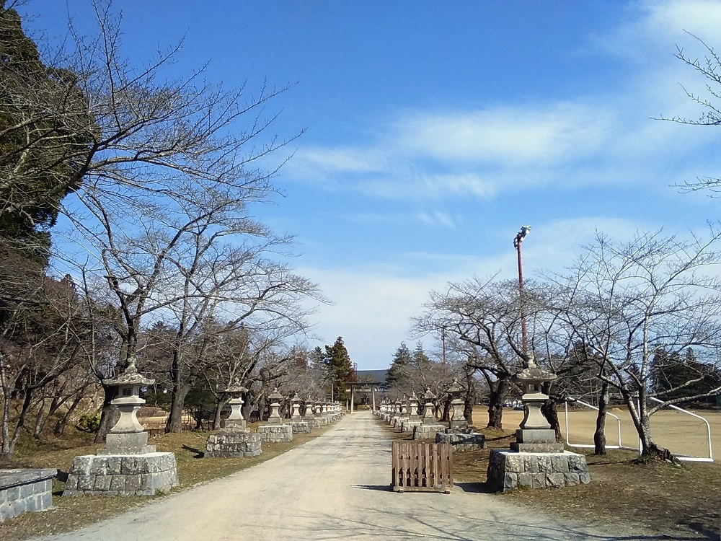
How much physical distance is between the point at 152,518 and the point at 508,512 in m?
5.43

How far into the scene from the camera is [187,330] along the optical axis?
20797 millimetres

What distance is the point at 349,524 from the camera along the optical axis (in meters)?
8.15

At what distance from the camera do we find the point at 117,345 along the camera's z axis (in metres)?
16.8

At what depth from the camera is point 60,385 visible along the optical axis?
78.9ft

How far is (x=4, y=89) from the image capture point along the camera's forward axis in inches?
288

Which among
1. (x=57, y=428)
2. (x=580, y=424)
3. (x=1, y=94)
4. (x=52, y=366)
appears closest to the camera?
(x=1, y=94)

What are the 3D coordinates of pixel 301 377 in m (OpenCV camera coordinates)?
(-5.02, 9.03, 49.09)

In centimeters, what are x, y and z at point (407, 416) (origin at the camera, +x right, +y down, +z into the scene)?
(330, 1035, 4128)

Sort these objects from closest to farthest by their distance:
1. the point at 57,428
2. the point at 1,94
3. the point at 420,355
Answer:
the point at 1,94, the point at 57,428, the point at 420,355

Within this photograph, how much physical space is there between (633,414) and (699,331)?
2.42 meters

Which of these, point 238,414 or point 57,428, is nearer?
point 238,414

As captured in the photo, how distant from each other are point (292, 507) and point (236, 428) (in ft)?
36.0

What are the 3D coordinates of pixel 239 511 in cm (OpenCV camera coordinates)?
(-191, 381, 920)

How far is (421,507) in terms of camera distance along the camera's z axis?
9508mm

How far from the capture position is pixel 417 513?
893 centimetres

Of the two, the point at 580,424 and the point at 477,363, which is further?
the point at 580,424

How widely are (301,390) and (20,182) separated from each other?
1704 inches

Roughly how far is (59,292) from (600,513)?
1452cm

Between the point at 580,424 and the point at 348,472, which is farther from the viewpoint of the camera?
the point at 580,424

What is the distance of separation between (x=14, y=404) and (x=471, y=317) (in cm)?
2039

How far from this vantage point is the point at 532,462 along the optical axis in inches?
429

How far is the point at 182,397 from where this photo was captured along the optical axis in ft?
79.4
